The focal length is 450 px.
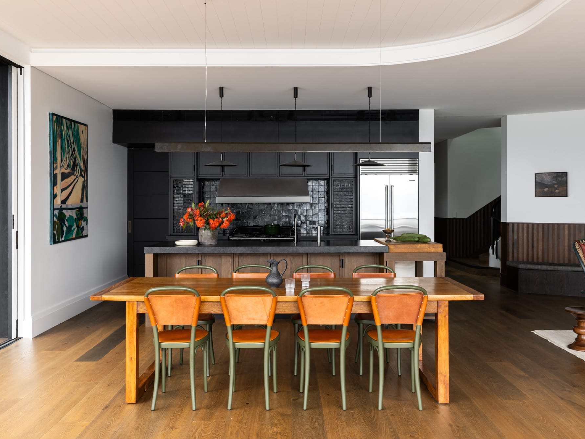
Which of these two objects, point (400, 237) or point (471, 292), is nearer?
point (471, 292)

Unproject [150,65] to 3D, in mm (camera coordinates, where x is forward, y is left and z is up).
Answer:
(4618, 1462, 1584)

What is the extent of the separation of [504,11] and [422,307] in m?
2.57

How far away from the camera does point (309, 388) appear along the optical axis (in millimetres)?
3340

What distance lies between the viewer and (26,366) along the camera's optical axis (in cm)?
378

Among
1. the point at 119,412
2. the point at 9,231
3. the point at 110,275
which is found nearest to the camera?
the point at 119,412

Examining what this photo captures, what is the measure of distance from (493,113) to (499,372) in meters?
4.63

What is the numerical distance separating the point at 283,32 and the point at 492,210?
758cm

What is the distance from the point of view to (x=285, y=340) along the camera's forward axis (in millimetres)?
4533

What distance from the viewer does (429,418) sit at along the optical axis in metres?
2.83

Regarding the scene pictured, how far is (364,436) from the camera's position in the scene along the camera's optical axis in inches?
102

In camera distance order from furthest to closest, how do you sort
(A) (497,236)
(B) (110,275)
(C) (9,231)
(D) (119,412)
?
(A) (497,236)
(B) (110,275)
(C) (9,231)
(D) (119,412)

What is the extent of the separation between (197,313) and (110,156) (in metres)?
4.60

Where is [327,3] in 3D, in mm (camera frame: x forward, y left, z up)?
(3547, -276, 1719)

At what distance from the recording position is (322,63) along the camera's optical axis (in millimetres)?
4589

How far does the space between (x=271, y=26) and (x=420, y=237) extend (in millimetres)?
2838

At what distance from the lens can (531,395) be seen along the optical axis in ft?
10.4

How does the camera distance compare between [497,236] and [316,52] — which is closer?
[316,52]

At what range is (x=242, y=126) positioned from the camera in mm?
6775

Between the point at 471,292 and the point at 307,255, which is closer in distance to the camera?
the point at 471,292

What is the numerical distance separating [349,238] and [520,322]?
8.77 ft

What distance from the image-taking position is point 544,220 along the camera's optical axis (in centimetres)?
716

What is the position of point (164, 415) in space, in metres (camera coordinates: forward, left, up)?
(2.90, 0.83, -1.27)
